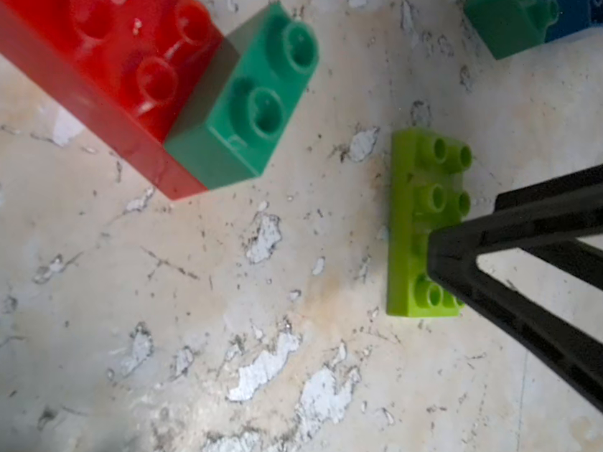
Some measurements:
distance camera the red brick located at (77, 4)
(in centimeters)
9.3
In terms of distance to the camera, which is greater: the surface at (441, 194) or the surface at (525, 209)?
surface at (441, 194)
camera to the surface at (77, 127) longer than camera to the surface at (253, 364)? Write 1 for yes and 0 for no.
0
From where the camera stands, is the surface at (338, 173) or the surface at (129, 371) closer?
surface at (129, 371)
